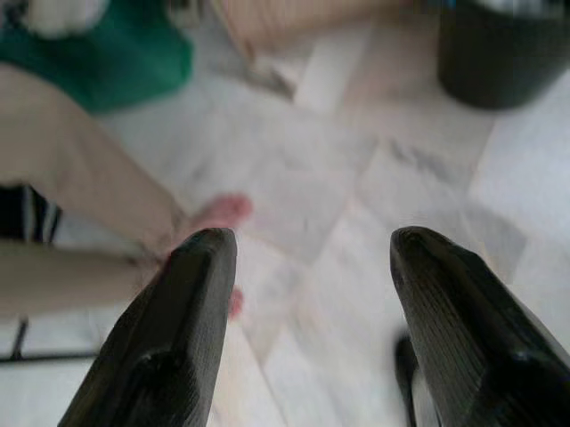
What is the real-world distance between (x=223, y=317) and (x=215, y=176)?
0.828 metres

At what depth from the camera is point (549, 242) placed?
64.4cm

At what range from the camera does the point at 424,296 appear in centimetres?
7.9

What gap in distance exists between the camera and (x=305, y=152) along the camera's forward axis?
2.763 feet

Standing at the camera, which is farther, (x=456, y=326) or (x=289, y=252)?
(x=289, y=252)

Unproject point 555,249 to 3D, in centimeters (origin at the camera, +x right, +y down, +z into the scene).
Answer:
(47.2, 7.2, 63.9)

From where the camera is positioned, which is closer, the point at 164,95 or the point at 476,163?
the point at 476,163

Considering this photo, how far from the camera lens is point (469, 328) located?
0.200 feet

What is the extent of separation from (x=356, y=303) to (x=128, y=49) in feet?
2.558

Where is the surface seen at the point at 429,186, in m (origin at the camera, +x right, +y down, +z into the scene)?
(0.289, -0.047, 0.742)

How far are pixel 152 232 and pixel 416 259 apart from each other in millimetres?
607

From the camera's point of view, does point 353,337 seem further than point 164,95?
No

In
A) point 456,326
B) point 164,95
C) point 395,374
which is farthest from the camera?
point 164,95

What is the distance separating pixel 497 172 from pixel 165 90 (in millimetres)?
850

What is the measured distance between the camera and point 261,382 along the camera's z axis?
69.6 cm

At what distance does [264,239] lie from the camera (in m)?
0.790

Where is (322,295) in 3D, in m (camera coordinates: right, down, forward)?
(0.068, 0.170, 0.712)

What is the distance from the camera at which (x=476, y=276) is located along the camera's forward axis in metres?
0.069

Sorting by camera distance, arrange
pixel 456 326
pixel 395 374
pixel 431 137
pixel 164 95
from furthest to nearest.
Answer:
pixel 164 95 → pixel 431 137 → pixel 395 374 → pixel 456 326

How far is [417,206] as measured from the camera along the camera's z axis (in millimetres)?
728

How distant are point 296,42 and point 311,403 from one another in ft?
2.696

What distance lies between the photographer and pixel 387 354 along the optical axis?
650 mm

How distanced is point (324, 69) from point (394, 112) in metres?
0.207
